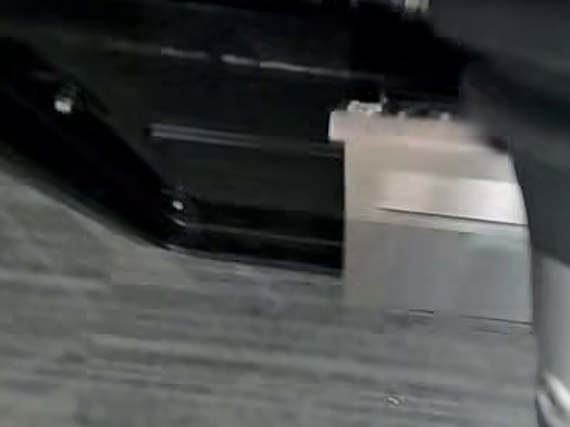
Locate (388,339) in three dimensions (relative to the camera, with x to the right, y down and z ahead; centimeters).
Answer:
(13.5, 16.8, 63.3)

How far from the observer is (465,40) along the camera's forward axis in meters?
0.059

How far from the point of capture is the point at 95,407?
2.183 feet

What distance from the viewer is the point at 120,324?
0.696m

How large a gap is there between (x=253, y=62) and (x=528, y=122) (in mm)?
97

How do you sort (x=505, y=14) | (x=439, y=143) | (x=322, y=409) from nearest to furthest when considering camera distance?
(x=505, y=14), (x=439, y=143), (x=322, y=409)

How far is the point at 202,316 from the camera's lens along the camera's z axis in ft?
2.236

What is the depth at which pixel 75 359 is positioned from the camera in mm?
689

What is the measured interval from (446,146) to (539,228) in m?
0.051

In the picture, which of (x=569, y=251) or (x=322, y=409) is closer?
(x=569, y=251)

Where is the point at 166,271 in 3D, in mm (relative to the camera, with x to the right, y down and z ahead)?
(-160, 79, 710)

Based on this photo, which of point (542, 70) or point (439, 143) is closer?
point (542, 70)

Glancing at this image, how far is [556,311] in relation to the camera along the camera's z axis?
0.263 ft

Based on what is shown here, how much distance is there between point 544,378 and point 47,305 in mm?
720

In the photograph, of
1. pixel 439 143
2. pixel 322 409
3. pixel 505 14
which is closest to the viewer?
pixel 505 14

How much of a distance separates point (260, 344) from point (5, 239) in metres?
0.396

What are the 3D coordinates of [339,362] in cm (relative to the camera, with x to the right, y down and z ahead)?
(7.2, 19.4, 63.4)

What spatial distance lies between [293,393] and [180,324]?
17.7 cm

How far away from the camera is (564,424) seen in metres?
0.109

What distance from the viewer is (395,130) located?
123 mm

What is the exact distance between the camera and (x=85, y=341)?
695mm

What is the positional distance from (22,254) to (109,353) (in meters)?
0.196
